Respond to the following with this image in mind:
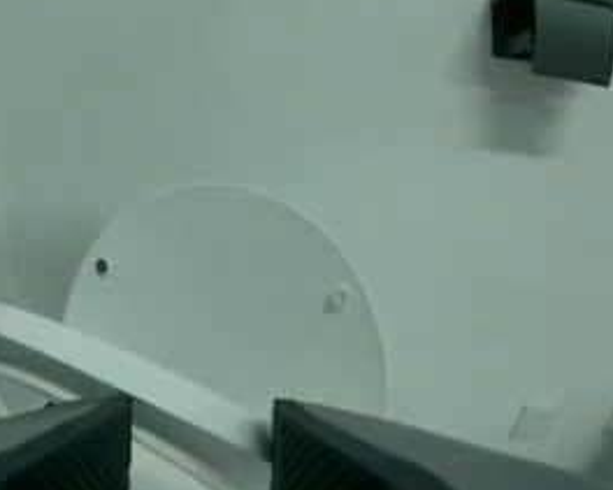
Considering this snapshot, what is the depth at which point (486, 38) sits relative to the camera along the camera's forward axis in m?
0.487

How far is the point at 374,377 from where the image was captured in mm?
313

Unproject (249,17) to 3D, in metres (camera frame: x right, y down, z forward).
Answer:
(-0.076, -0.372, 0.504)

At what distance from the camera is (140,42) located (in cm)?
52.6

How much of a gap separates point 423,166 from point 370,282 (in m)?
0.212

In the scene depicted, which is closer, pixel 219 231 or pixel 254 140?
pixel 219 231

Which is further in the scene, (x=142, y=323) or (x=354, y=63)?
(x=354, y=63)

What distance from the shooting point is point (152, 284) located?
13.05 inches

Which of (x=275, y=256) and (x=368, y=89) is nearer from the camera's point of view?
(x=275, y=256)

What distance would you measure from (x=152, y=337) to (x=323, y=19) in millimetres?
519

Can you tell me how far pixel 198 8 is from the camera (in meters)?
0.502

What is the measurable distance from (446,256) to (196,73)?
1.726 ft

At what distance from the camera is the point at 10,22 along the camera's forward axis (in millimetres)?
515

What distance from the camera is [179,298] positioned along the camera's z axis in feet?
1.088

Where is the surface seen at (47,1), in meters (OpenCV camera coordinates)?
(-0.509, -0.521, 0.500)

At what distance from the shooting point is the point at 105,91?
0.558 m

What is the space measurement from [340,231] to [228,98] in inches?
11.50
